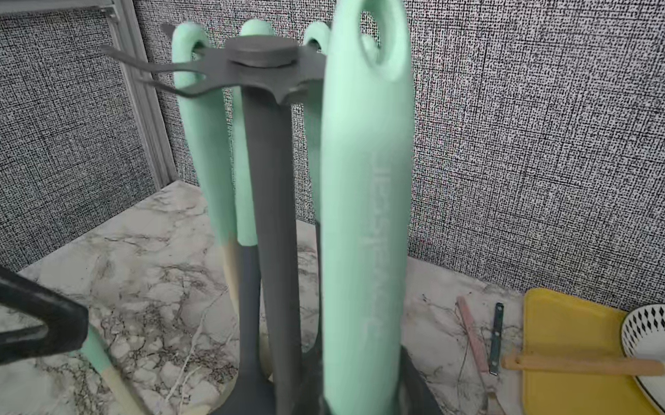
In this picture, how far from the camera is the spot at pixel <324, 173> in cm? Reply in plain English.
The camera sees the spot at pixel <324, 173> at a depth of 6.2 centimeters.
Which is farther out, the spot at pixel <289, 244> or the spot at pixel <535, 150>? Reply in plain English.
Out of the spot at pixel <289, 244> and the spot at pixel <535, 150>, the one further from the camera is the spot at pixel <535, 150>.
I want to know how far the spot at pixel <246, 6> is from the camera. Measure in cm. Reply in plain English.
In camera coordinates, the spot at pixel <246, 6> has a depth of 60.2 centimeters.
I want the one farther from the camera, the spot at pixel <56, 209> or the spot at pixel <537, 25>. Reply in plain English.
Given the spot at pixel <56, 209> and the spot at pixel <537, 25>, the farther one from the lens is the spot at pixel <56, 209>.
please estimate depth for the spot at pixel <499, 179>
Measure in cm. Reply in plain English.
The estimated depth of the spot at pixel <499, 179> from the camera is 51.5 centimeters.
Taking depth into account, what's the distance between the spot at pixel <56, 209> and the spot at pixel <499, 179> in cm? Reply in plain English.
The Euclidean distance from the spot at pixel <56, 209> to the spot at pixel <499, 179> measures 85.4 centimeters.
